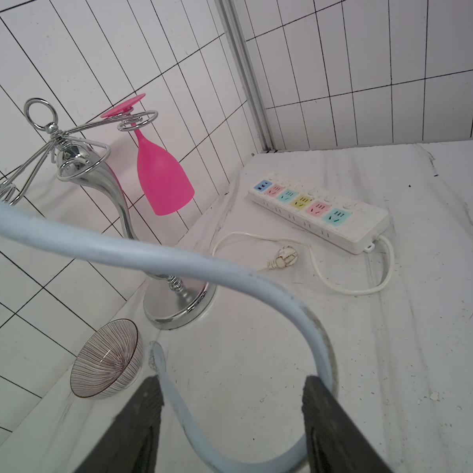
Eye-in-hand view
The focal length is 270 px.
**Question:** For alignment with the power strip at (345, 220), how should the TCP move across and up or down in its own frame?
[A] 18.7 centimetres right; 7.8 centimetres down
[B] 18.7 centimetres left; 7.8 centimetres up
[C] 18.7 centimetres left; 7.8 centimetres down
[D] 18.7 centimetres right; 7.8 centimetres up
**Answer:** [A] 18.7 centimetres right; 7.8 centimetres down

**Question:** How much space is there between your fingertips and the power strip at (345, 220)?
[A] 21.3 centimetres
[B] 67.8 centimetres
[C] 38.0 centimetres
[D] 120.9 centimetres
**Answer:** [C] 38.0 centimetres

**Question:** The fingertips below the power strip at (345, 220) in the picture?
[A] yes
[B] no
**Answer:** [A] yes

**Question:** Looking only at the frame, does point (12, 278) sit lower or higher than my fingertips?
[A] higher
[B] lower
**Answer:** [A] higher

